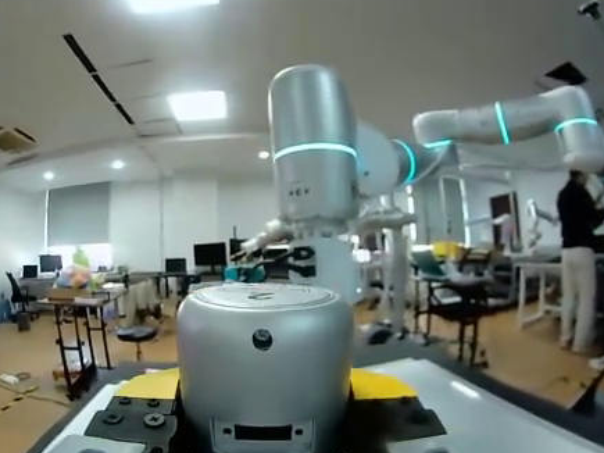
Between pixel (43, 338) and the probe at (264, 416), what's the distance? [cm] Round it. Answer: 428 centimetres
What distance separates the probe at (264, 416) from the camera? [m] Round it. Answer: 0.06 metres
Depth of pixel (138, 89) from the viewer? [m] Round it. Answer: 2.34 metres
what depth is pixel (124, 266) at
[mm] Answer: 4263 millimetres
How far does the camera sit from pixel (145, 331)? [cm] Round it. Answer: 198 centimetres
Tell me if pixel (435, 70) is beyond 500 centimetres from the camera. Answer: No
